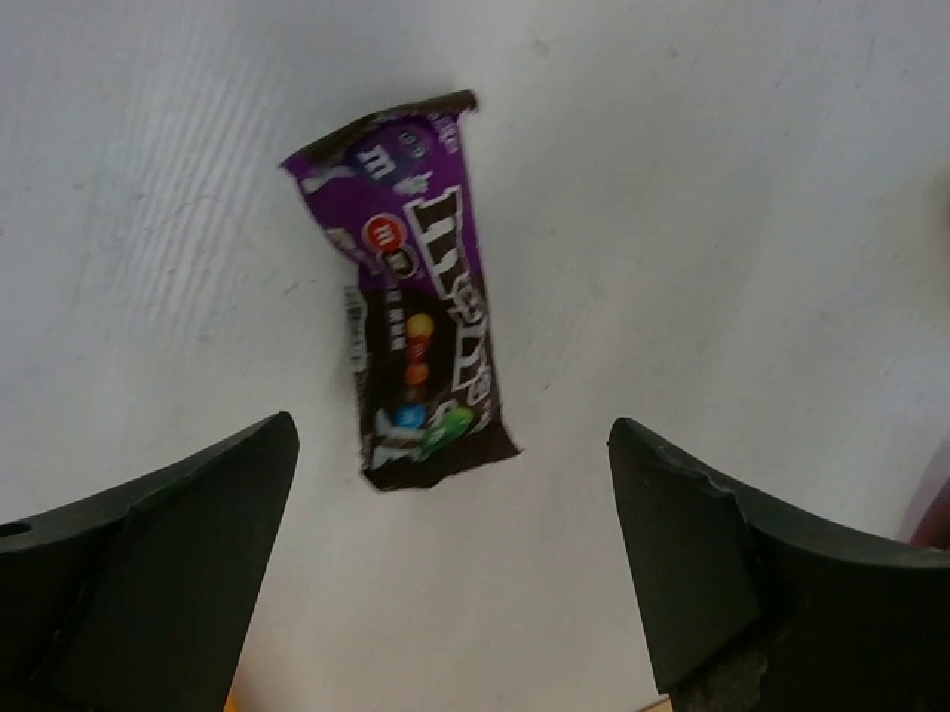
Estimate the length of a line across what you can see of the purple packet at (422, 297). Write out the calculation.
True size ≈ 11.3 cm
Edges: (374, 113), (468, 467)
Size in the image = sqrt((468 - 374)^2 + (467 - 113)^2) = 366 px
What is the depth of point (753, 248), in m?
0.21
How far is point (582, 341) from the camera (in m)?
0.21
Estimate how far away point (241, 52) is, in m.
0.17
